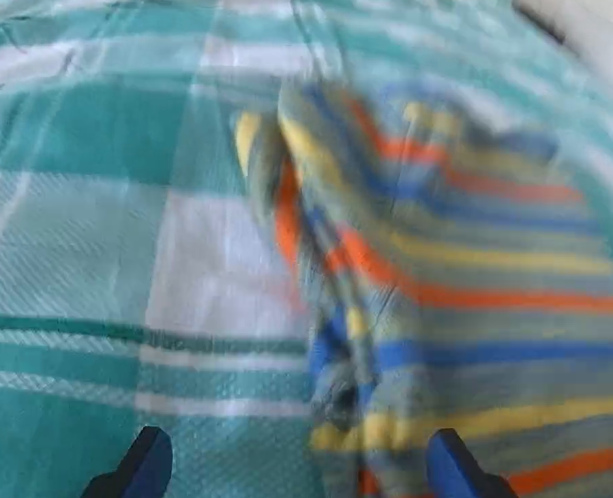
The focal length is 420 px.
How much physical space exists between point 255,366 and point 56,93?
18.6cm

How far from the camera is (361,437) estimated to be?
0.120 meters

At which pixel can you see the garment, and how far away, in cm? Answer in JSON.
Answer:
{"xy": [473, 280], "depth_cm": 17.6}

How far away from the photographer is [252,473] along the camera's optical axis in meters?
0.113

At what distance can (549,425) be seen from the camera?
0.439 ft

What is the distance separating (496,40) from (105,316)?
72.8 cm

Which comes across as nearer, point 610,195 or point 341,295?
point 341,295

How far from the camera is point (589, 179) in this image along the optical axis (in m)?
0.313

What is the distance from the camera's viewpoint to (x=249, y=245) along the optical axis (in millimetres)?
173

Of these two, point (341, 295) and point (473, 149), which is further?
point (473, 149)

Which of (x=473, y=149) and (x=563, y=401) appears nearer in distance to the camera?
(x=563, y=401)

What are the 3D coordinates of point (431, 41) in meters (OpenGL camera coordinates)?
(0.142, 0.245, -0.432)

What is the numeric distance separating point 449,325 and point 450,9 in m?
0.764

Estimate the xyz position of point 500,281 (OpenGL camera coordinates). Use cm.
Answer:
(8.9, -1.2, -17.9)

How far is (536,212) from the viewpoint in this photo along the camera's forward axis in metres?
0.225

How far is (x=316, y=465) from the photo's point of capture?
0.392 ft

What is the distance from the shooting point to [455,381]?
141 millimetres

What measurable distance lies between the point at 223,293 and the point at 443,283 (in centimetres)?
9.0
